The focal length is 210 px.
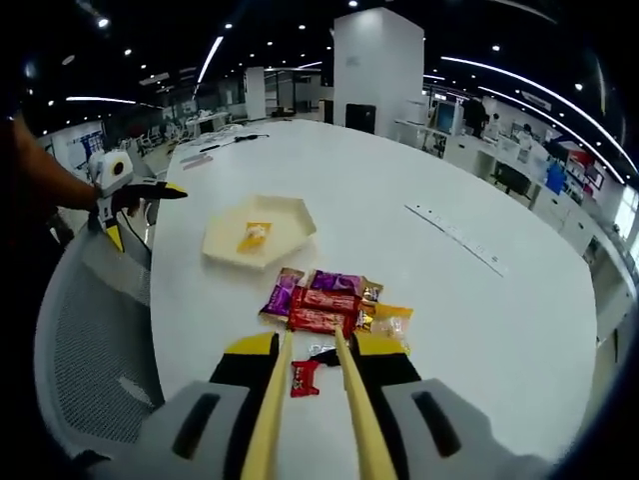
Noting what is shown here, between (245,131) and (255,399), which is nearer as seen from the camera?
(255,399)

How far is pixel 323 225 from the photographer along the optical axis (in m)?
0.42

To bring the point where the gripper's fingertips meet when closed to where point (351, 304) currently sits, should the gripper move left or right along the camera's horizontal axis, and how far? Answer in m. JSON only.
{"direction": "right", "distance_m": 0.035}

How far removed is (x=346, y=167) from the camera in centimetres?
67.4

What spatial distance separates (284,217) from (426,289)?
30.1 cm

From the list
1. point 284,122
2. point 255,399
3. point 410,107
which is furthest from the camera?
point 410,107

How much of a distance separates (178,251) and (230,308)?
0.634 feet

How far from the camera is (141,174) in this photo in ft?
3.52

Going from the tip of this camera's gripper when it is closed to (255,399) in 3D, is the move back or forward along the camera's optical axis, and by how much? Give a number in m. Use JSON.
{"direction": "back", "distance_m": 0.074}

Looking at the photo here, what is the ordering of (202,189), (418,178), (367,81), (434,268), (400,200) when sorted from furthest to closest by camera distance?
(367,81) > (418,178) > (202,189) > (400,200) > (434,268)

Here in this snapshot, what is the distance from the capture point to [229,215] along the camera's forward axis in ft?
1.36

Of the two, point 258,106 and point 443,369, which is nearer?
point 443,369

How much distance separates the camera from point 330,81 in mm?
2814

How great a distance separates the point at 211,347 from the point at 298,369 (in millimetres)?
116

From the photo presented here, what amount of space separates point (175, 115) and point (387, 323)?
702.1 cm

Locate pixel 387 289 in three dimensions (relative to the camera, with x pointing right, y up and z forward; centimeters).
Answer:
(10.7, -7.0, 29.5)

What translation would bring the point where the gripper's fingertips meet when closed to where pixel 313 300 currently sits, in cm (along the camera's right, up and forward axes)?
(-1.5, -2.0, 14.0)

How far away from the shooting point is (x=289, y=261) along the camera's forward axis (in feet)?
1.12

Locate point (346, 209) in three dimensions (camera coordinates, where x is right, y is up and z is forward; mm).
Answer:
(69, 73, 466)

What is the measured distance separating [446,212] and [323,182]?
347 mm

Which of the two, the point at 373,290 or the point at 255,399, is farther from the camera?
the point at 373,290

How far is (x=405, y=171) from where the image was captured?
678 millimetres

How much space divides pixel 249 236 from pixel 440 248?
363 mm

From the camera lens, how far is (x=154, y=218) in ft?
3.73

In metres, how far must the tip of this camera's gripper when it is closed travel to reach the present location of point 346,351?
0.04

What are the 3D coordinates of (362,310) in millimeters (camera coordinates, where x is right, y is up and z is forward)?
(60, -88, 257)

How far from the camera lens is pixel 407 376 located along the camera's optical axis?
64mm
